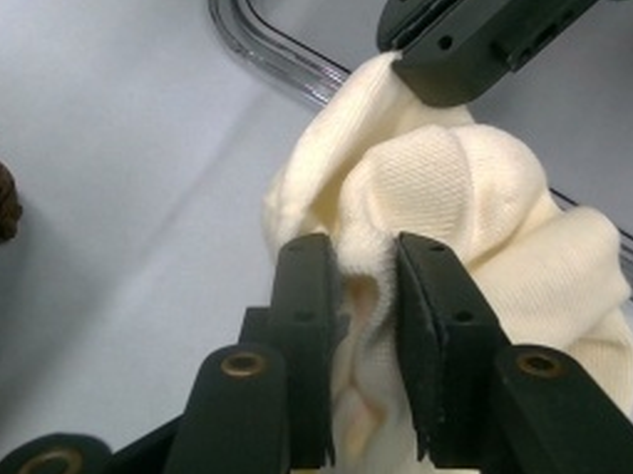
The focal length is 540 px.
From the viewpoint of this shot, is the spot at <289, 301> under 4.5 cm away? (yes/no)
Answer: no
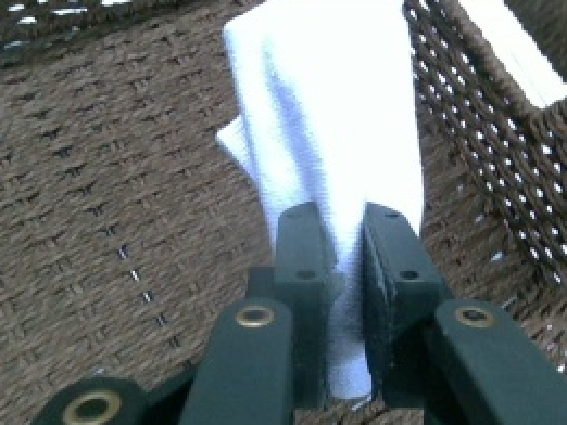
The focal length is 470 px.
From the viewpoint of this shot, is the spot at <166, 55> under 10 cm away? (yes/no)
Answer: no
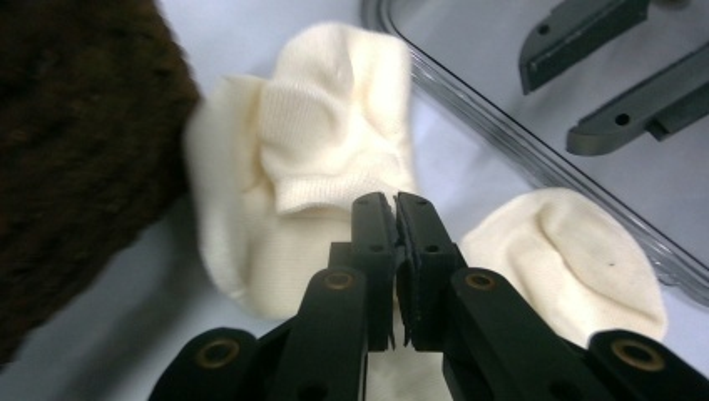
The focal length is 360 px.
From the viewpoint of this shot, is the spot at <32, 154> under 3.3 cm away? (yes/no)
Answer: no
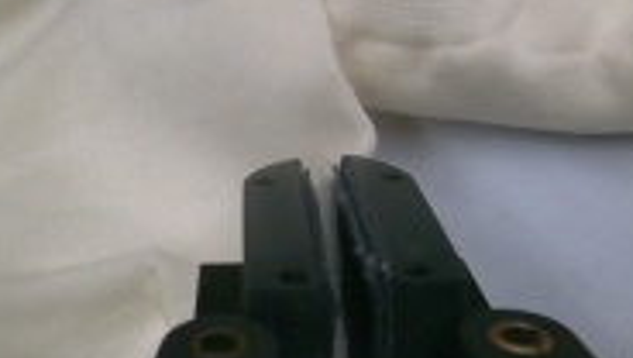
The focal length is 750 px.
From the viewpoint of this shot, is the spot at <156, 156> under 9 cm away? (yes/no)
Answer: no
